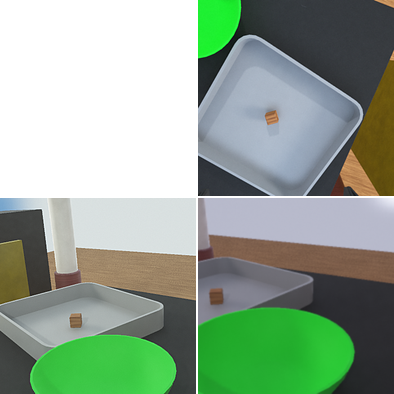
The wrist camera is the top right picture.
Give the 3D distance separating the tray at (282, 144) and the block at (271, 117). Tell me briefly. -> 3.0 inches
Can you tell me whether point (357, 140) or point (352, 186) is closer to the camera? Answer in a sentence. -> That's point (357, 140).
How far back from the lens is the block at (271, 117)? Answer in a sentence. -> The block at (271, 117) sits about 15.6 inches away.
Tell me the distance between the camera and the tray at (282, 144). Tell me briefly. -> Around 17.1 inches.
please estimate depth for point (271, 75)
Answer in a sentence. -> I'd estimate 15.8 inches.
